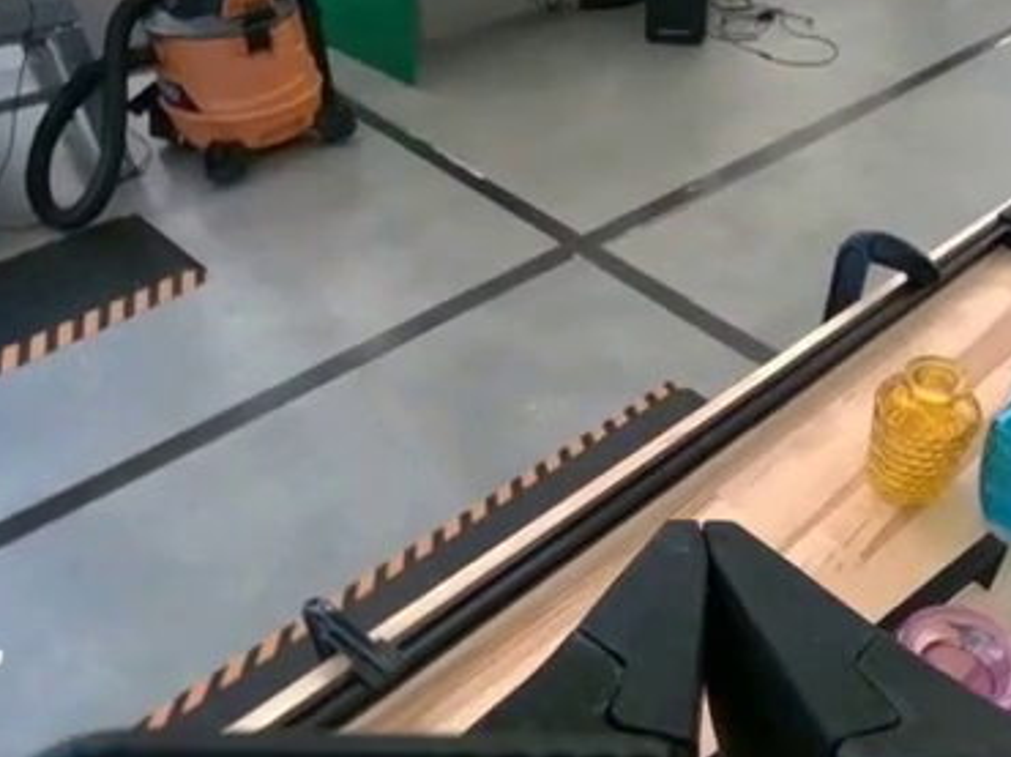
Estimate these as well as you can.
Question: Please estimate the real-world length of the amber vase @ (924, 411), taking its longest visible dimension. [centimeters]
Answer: 11.0 cm

